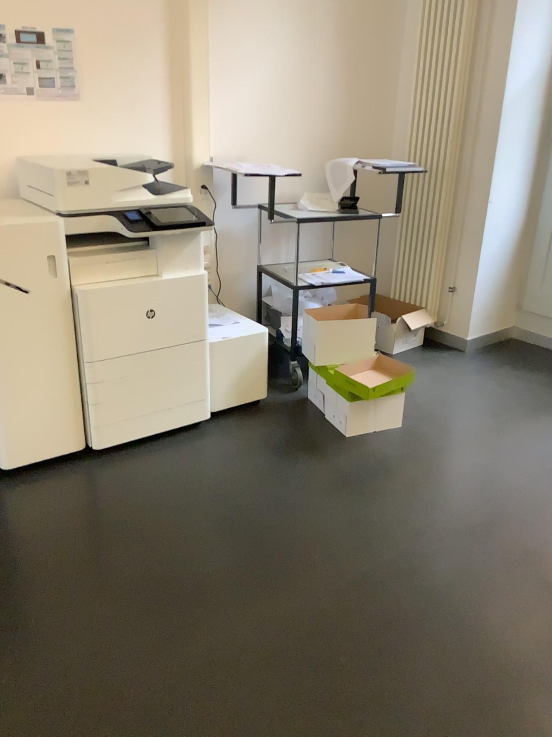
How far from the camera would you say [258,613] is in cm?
200

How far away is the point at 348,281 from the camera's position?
3.50 metres

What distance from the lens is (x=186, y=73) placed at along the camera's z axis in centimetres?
326

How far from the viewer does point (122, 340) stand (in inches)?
107

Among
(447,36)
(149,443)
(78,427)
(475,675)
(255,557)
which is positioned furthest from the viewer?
(447,36)

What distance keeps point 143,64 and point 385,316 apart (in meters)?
2.04

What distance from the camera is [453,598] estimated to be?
208 centimetres

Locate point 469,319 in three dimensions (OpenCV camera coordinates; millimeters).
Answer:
(1198, -306, 4069)

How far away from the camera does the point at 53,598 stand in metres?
2.04

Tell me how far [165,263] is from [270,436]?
94cm

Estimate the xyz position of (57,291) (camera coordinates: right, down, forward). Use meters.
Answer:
(-0.84, -0.30, 2.52)

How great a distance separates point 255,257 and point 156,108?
39.3 inches

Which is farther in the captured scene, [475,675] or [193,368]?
[193,368]

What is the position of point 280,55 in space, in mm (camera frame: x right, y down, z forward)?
(23, -1723, 3609)

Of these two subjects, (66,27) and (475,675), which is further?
(66,27)

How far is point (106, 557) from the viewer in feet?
7.31

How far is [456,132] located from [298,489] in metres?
2.37

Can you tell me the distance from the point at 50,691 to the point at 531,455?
2.16m

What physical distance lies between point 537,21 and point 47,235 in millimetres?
2970

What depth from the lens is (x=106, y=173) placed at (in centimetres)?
275

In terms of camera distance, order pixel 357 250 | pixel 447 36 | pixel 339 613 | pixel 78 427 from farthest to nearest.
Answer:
pixel 357 250
pixel 447 36
pixel 78 427
pixel 339 613

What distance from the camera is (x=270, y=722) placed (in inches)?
65.2

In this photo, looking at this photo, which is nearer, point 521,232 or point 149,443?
point 149,443
